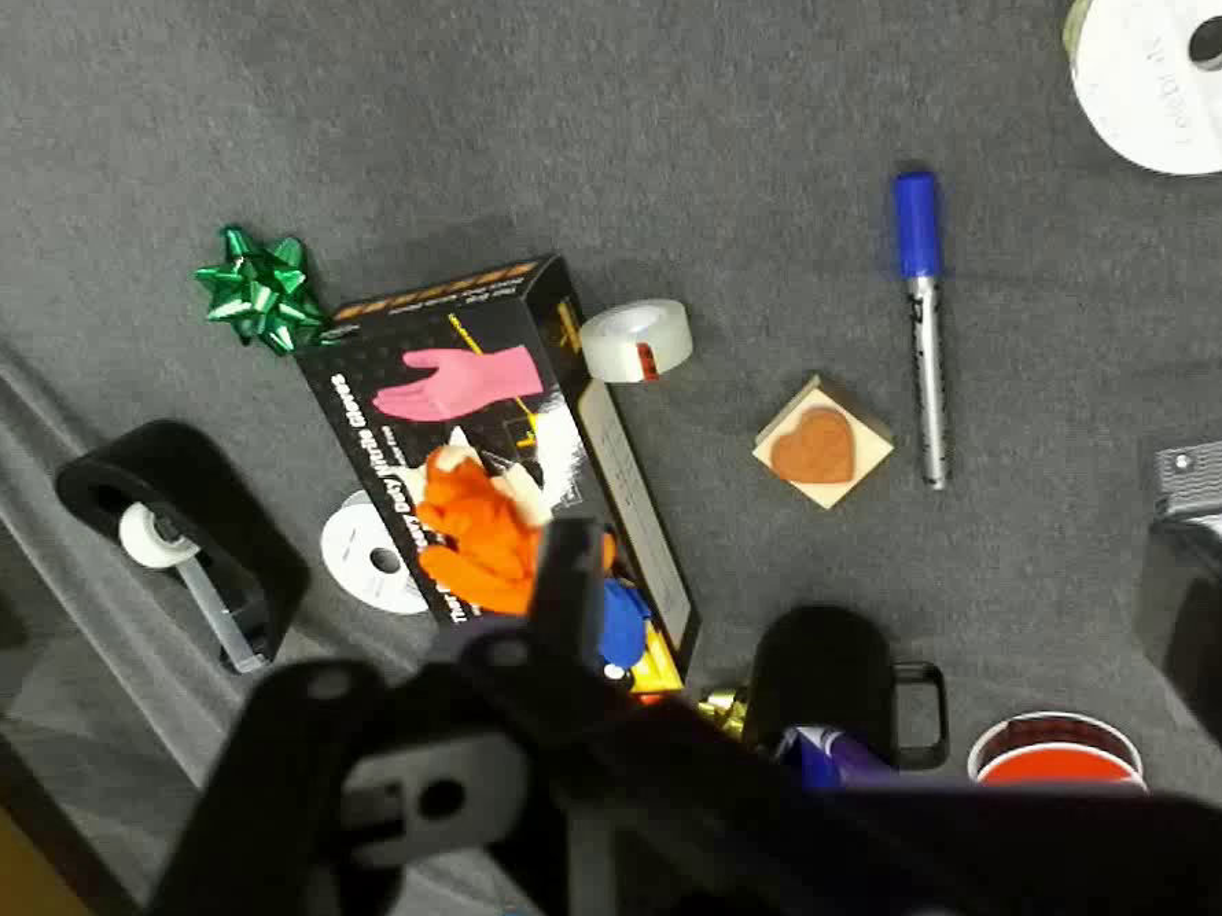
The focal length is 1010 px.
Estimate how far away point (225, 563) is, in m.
0.610
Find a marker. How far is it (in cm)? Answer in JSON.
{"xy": [915, 187], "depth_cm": 44.1}
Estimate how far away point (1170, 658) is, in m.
0.152
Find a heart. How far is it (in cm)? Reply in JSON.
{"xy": [817, 448], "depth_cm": 51.7}
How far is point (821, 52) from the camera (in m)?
0.434
